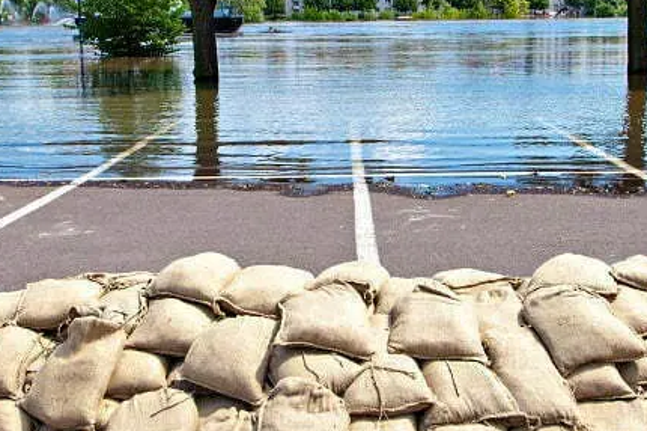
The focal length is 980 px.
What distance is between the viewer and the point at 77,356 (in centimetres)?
373

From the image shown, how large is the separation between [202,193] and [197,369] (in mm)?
5403

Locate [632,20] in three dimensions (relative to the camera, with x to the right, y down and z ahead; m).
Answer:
(6.90, -4.34, 21.42)

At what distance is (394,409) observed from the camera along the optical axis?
360 cm

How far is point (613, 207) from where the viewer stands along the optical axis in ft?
26.6

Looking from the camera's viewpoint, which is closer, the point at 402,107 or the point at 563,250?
the point at 563,250

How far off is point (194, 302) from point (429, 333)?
3.13 feet

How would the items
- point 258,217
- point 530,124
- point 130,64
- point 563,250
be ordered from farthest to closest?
point 130,64, point 530,124, point 258,217, point 563,250

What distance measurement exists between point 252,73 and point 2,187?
18.0 metres

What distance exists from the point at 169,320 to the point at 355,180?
229 inches

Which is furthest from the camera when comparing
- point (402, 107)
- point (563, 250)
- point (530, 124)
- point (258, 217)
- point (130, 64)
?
point (130, 64)

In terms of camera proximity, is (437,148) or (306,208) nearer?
(306,208)

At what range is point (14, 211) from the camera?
831 cm

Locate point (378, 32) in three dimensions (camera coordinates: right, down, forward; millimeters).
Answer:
(3928, -13062, 69071)

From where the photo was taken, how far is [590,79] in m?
22.9

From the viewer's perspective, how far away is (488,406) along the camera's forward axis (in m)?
3.60

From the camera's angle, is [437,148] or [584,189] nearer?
[584,189]

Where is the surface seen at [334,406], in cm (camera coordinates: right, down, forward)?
(4, 68, 356)

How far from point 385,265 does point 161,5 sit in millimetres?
29325

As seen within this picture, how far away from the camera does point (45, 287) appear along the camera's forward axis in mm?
4149

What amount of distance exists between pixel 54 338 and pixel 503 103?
1439 cm

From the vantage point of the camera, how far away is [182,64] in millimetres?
30771

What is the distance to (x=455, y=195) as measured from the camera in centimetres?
874
